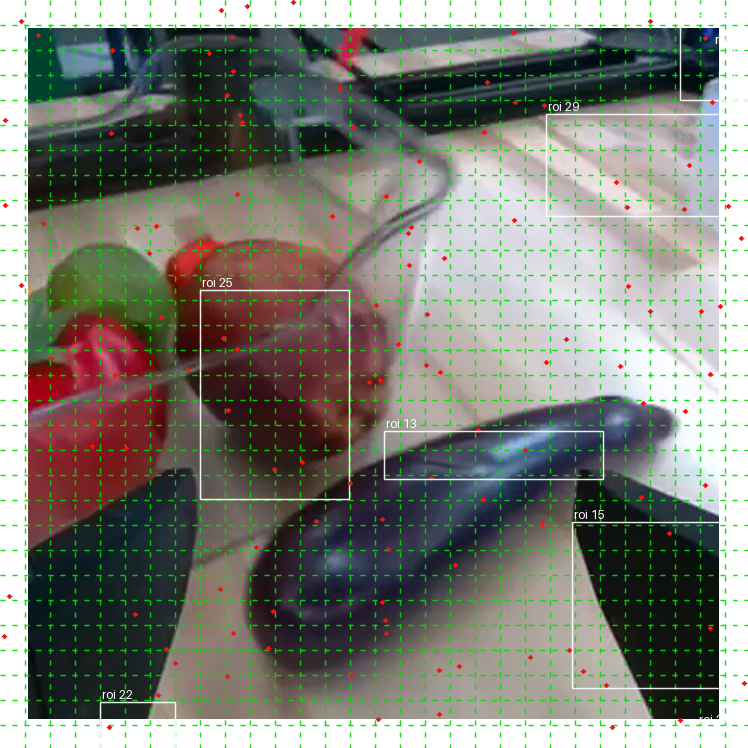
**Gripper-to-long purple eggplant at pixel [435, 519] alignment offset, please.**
Go 15mm right and 39mm down.

